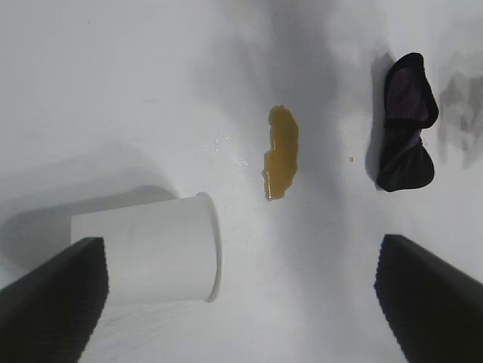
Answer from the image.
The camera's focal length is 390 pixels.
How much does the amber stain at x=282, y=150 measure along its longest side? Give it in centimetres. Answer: Around 7 centimetres
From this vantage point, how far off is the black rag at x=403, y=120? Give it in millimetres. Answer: Around 336 millimetres
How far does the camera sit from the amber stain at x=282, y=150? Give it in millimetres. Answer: Around 314 millimetres
